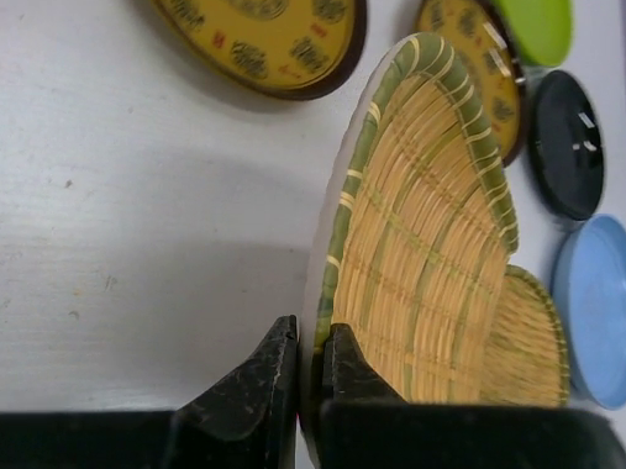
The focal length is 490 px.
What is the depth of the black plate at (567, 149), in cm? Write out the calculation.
Real size ≈ 14.5 cm
Opposite edges: (553, 72), (577, 218)
Size in the image = √((577 − 553)² + (218 − 72)²) = 148 px
Depth = focal length × real size ÷ size in the image = 490 × 14.5 ÷ 148 = 48.0 cm
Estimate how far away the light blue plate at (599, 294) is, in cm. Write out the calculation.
Real size ≈ 19.7 cm
Opposite edges: (585, 224), (624, 404)
Size in the image = √((624 − 585)² + (404 − 224)²) = 184 px
Depth = focal length × real size ÷ size in the image = 490 × 19.7 ÷ 184 = 52.5 cm
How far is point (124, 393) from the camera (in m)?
0.214
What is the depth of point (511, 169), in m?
0.436
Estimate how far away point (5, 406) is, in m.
0.186
